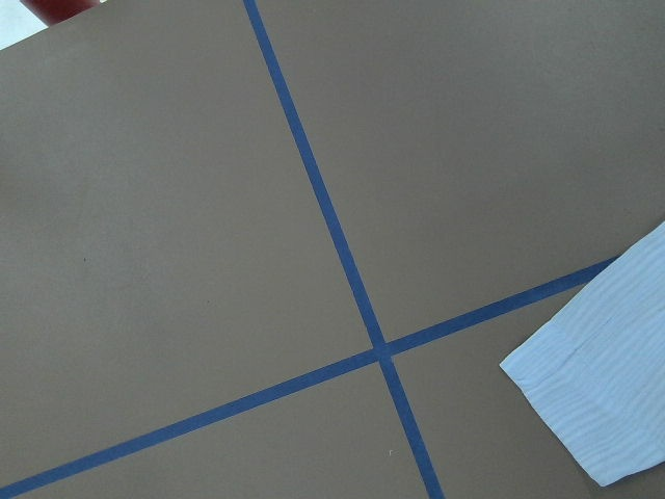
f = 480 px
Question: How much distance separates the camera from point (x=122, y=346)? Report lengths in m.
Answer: 0.393 m

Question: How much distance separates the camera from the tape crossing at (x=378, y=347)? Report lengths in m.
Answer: 0.362 m

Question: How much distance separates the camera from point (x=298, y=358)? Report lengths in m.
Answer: 0.370 m

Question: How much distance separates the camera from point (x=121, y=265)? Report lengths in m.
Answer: 0.407 m

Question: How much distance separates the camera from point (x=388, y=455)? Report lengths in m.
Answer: 0.346 m

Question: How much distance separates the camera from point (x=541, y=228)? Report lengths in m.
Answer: 0.361 m

